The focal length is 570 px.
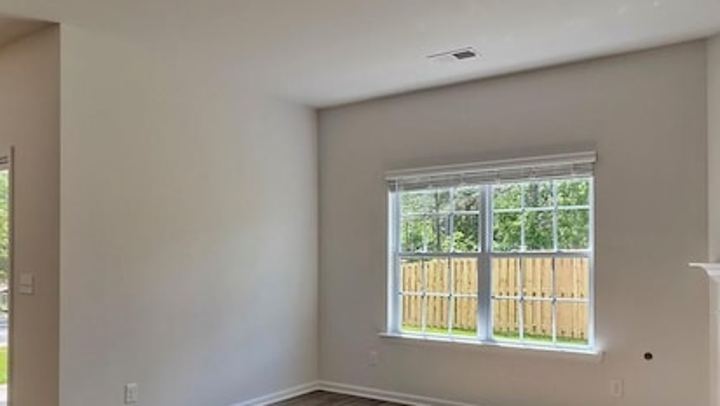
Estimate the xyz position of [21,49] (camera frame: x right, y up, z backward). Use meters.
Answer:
(-2.15, 0.97, -3.88)

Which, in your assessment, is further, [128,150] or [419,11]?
[128,150]

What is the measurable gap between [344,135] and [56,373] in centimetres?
303

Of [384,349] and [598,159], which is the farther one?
[384,349]

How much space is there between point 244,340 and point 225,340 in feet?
0.67

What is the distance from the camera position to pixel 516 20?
11.2ft

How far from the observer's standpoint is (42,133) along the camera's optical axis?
3676mm

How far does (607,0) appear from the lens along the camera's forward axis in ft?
10.3

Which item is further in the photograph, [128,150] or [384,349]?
[384,349]

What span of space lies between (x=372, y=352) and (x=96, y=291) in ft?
7.76

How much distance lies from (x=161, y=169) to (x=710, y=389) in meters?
3.94

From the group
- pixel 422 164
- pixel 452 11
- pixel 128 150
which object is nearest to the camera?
pixel 452 11

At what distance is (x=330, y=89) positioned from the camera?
4.91 metres

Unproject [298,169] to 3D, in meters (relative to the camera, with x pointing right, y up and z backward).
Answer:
(-0.55, 0.29, -5.34)

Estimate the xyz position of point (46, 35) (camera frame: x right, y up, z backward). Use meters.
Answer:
(-1.91, 1.01, -3.71)

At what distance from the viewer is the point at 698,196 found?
360 centimetres

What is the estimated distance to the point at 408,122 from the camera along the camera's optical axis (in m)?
4.96

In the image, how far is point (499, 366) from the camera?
432 centimetres

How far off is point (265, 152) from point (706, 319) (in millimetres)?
3567

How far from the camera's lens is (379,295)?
505 cm

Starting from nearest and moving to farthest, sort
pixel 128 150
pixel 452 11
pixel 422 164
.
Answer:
pixel 452 11 → pixel 128 150 → pixel 422 164

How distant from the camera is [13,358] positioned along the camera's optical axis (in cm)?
377

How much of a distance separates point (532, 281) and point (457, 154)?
1179 millimetres
